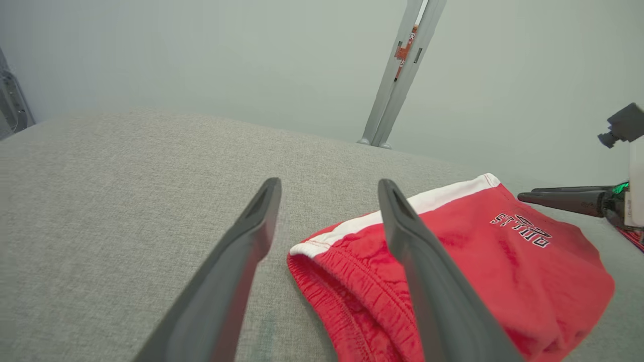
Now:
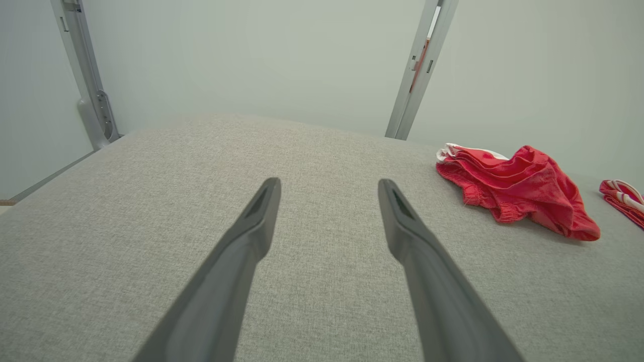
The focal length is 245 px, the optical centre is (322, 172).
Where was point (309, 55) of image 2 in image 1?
[271, 34]
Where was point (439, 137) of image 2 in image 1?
[423, 138]
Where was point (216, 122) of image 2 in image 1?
[123, 128]
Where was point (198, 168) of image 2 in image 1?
[57, 223]
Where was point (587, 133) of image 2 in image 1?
[577, 139]
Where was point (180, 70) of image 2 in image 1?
[106, 47]
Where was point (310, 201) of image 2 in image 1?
hidden
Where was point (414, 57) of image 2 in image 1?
[401, 43]
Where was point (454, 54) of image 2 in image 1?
[446, 42]
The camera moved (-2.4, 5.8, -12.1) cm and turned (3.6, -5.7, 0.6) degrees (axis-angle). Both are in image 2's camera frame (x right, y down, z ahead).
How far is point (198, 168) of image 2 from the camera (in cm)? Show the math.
Same point in image 1: (57, 223)
Lens distortion: too large to triangulate
Depth by eye ≈ 31.2 cm
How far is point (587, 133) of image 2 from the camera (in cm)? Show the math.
Same point in image 1: (577, 139)
Lens distortion: too large to triangulate
Depth by eye ≈ 73.8 cm
